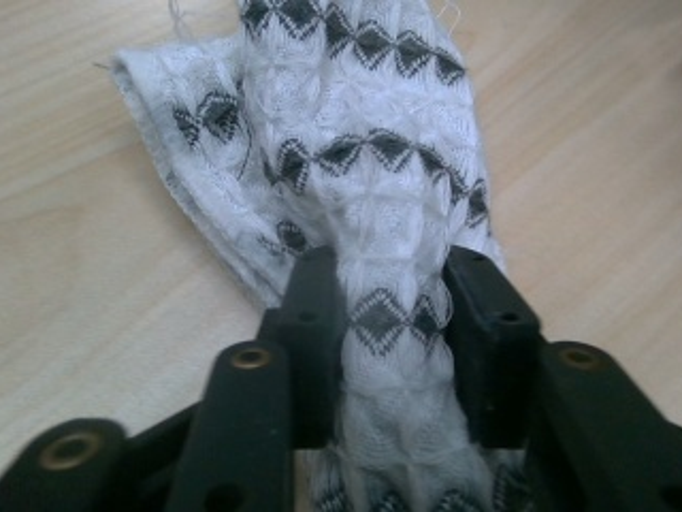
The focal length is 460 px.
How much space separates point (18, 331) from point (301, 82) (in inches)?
3.39

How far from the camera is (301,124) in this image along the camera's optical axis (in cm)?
9.2

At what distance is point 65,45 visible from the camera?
137mm

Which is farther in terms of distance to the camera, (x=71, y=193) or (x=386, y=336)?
(x=71, y=193)

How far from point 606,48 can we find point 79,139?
17.4cm

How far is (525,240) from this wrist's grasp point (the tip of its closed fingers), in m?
0.046

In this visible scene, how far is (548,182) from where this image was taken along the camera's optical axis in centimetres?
13.8

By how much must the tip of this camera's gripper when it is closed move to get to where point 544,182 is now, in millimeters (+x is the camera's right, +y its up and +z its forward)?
(50, 30, 24)

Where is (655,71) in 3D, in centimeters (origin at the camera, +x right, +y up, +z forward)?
(11.0, 6.5, 16.0)

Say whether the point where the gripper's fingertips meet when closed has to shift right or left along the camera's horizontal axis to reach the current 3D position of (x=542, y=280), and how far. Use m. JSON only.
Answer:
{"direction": "right", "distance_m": 0.045}

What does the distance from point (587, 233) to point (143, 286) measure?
12.2cm

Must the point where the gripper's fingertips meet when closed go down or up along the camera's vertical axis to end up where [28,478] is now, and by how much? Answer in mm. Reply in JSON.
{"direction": "down", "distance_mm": 17}

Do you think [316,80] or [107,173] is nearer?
[316,80]

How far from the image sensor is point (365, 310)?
0.277 feet

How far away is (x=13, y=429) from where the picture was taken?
0.328ft

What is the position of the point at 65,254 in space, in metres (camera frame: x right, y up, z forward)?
(-0.068, 0.000, 0.114)

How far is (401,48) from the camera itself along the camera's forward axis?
0.101m

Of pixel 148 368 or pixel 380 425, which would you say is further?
pixel 148 368

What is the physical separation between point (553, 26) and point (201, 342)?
6.22 inches

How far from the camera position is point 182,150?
0.102 meters

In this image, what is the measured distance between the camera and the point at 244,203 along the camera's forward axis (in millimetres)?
102

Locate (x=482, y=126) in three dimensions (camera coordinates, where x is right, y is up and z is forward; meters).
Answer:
(0.044, 0.040, 0.143)

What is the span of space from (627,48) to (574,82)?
0.030m

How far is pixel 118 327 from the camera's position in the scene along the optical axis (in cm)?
11.0

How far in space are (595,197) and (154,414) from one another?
0.441 ft

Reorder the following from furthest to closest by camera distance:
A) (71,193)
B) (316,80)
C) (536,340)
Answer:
(71,193)
(316,80)
(536,340)

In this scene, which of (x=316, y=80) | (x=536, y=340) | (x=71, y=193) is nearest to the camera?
(x=536, y=340)
